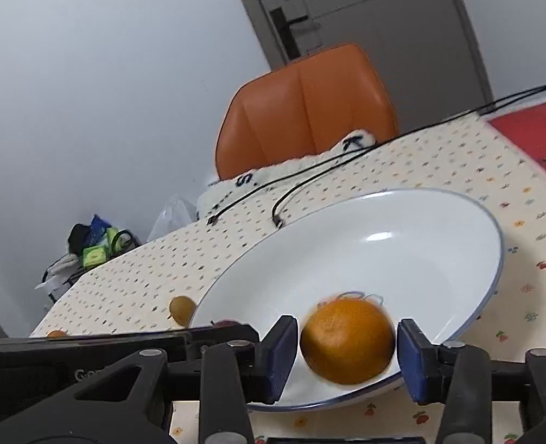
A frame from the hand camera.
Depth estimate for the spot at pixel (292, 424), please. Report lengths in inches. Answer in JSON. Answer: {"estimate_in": 7.9}
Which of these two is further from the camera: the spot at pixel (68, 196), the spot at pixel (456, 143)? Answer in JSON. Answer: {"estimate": "spot at pixel (68, 196)"}
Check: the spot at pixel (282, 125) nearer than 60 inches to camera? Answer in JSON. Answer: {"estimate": true}
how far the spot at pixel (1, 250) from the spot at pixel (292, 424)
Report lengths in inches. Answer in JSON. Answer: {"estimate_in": 108.4}
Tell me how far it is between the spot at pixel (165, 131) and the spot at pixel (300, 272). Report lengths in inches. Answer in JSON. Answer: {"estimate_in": 66.1}
